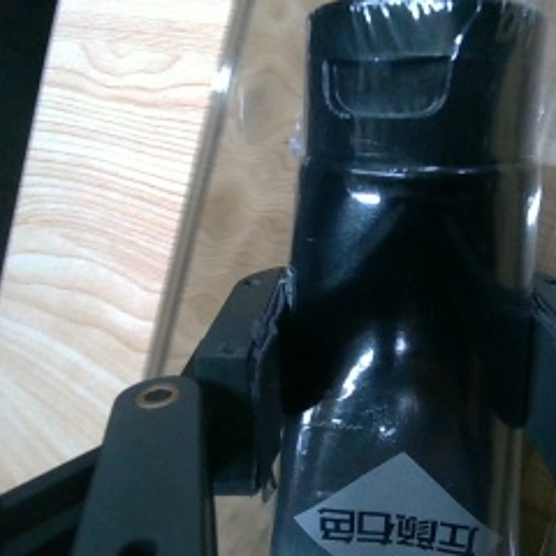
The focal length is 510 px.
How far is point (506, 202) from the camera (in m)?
0.076
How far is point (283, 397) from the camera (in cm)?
8.4
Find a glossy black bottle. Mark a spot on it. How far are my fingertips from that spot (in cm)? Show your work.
Where the fingertips would meet: pixel (393, 306), depth ≈ 11.2 cm
Glossy black bottle: pixel (406, 320), depth ≈ 7.6 cm
Forward = object depth - fingertip depth = 7.6 - 11.2 = -3.6 cm
Right of the fingertips ≈ -0.1 cm
Down from the fingertips ≈ 0.0 cm
Total distance = √(forward² + right² + down²) = √((-3.6)² + (-0.1)² + 0.0²) = 3.6 cm
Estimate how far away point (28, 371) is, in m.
0.263
